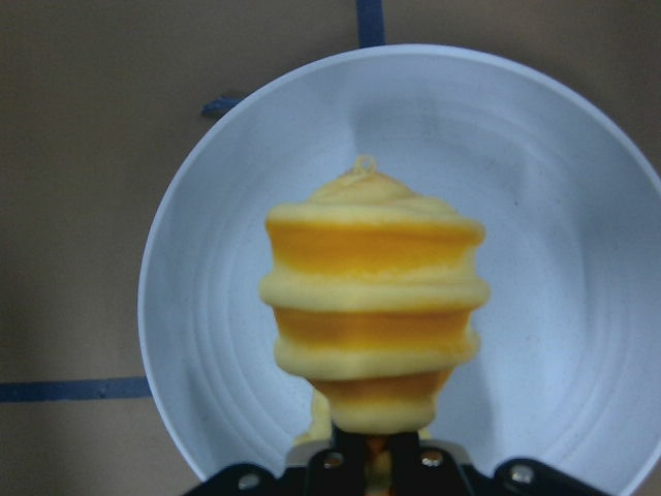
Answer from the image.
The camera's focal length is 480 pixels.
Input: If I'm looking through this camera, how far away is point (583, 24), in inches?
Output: approx. 6.9 in
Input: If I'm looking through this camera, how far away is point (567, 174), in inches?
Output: approx. 6.8 in
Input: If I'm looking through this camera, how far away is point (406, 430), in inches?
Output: approx. 5.1 in
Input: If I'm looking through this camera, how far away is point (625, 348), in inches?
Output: approx. 7.0 in
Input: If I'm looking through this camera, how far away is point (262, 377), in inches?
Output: approx. 8.2 in
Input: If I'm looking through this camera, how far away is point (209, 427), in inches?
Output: approx. 7.8 in
